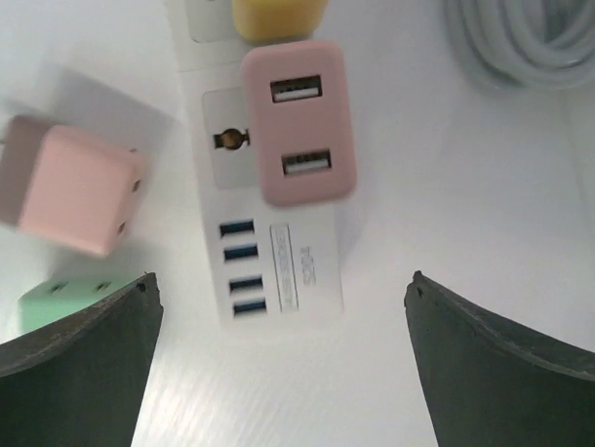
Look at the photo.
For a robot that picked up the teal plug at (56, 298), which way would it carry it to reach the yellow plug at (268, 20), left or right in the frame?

Right

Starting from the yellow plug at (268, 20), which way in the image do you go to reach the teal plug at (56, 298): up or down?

Down

